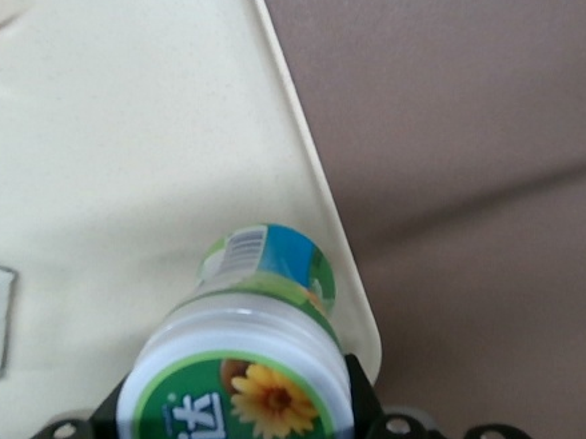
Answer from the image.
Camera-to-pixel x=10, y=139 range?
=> approx. 21.9 centimetres
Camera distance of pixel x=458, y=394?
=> approx. 23.8 centimetres
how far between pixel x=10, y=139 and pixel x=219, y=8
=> approx. 10.8 centimetres
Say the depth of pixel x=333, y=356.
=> approx. 12.1 centimetres
